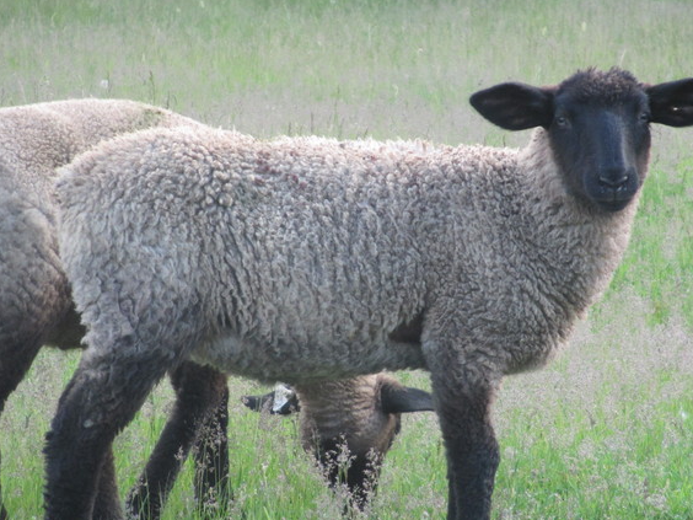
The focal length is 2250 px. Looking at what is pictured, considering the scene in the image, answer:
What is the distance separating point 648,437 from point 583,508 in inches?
56.2

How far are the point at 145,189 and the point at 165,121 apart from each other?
2.98m

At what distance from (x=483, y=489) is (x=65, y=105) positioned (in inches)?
143

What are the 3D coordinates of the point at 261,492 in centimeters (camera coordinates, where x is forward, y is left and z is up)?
(1136, 43, -117)

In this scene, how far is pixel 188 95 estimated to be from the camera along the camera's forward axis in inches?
1033

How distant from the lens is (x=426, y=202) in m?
10.2

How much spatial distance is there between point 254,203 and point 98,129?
90.2 inches

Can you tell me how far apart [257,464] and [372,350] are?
7.07 feet

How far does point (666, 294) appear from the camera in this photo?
1617 centimetres

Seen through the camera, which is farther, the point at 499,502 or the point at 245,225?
the point at 499,502

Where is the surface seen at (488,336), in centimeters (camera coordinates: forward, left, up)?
(967, -61, -33)

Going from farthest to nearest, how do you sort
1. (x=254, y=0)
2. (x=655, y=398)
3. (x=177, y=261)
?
1. (x=254, y=0)
2. (x=655, y=398)
3. (x=177, y=261)

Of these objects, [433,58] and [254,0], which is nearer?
[433,58]

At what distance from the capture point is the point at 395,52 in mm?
31691

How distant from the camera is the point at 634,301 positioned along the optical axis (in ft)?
50.8

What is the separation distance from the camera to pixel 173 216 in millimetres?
9299

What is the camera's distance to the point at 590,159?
32.9ft

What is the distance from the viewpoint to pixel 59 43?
3175cm

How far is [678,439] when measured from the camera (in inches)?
467

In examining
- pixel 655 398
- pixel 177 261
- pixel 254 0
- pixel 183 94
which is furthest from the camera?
pixel 254 0

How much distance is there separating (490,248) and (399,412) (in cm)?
249

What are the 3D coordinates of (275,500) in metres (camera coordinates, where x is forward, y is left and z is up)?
(11.01, 0.35, -1.18)

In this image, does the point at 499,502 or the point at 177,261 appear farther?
the point at 499,502
